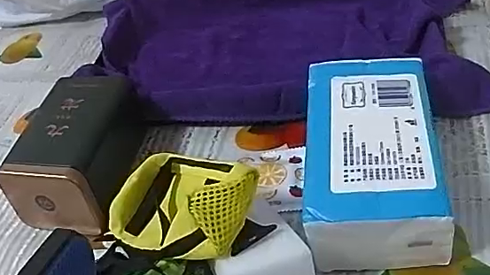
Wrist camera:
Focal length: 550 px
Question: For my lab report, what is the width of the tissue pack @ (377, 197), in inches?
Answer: The tissue pack @ (377, 197) measures 3.4 inches across.

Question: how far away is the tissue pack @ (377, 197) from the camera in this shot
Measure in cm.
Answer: The z-distance from the camera to the tissue pack @ (377, 197) is 31.7 centimetres.

